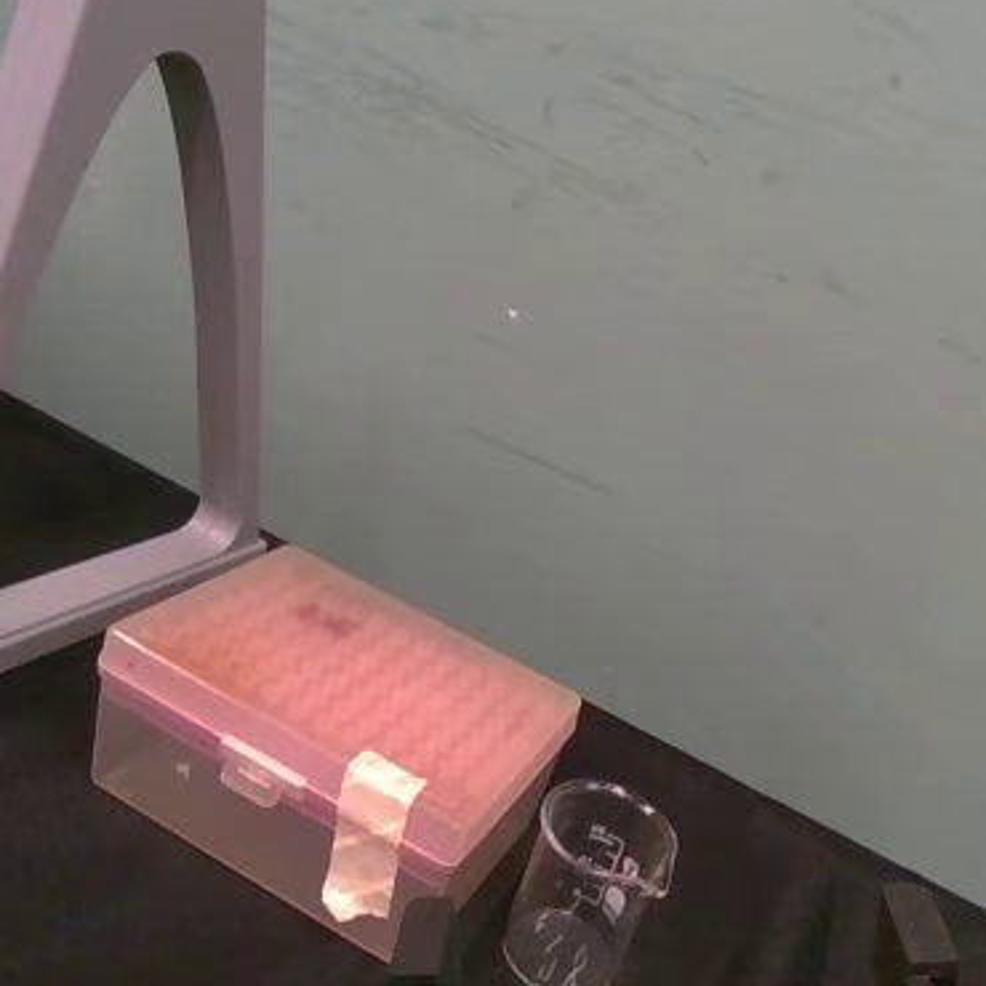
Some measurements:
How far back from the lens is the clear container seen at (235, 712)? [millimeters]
About 273 mm.
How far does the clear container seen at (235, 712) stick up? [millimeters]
About 52 mm.
